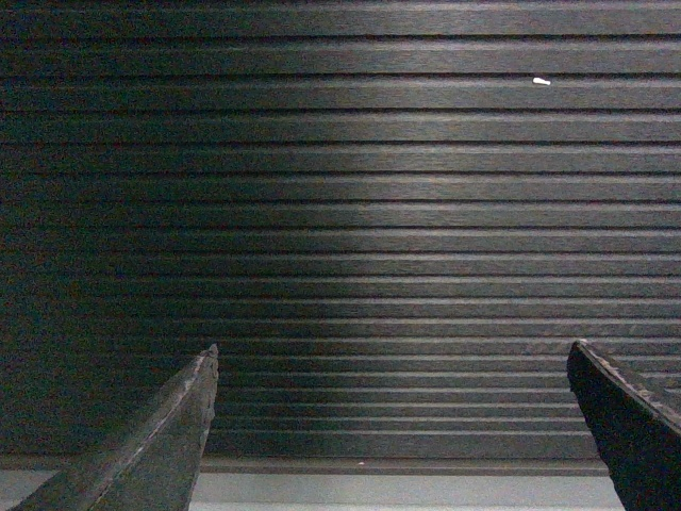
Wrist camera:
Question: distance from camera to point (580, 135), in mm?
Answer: about 298 mm

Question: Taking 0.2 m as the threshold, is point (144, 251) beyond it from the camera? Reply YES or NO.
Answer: YES

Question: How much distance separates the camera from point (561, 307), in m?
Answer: about 0.377 m

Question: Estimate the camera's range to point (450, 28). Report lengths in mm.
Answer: about 271 mm

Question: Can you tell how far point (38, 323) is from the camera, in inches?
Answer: about 15.3 in

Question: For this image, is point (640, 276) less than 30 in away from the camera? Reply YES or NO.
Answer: YES

